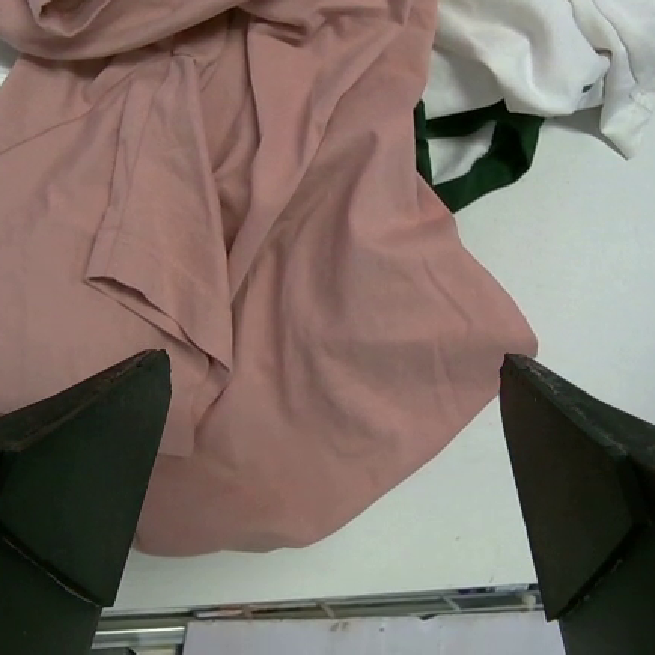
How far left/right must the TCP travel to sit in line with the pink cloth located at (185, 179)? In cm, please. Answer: left 7.6
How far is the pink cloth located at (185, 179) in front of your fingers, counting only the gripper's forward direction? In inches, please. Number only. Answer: 5.6
